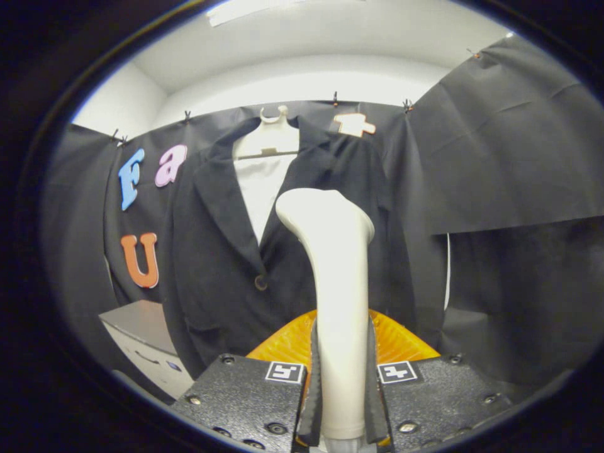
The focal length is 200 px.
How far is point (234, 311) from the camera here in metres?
0.259

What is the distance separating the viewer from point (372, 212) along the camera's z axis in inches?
11.19

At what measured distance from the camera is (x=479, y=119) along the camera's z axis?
1.176 feet

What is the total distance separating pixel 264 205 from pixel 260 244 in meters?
0.067

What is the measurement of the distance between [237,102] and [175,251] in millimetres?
950

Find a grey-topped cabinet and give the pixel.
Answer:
(142, 340)

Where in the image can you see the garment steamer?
[332,296]

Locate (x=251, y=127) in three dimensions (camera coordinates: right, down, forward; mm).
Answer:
(-115, -229, 361)

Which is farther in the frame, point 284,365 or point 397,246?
point 397,246

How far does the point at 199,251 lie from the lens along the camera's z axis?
282mm

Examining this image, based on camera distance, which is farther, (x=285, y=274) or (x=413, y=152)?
(x=413, y=152)

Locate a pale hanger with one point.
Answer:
(271, 135)

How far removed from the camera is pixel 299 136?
1.104ft

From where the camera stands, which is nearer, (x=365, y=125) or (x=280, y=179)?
(x=280, y=179)

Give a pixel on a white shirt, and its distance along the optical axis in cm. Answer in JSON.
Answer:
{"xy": [260, 188], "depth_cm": 30.7}

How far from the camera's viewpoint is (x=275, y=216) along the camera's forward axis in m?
0.276

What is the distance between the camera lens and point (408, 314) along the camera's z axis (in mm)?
292

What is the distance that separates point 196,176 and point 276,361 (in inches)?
13.04

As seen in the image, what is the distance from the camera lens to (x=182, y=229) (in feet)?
0.967

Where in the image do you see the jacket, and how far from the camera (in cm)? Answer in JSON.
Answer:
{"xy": [240, 251], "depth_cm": 26.6}

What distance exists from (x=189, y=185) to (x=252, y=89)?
3.077 feet

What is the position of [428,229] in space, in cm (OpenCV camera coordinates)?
(49.9, 1.5, 69.3)
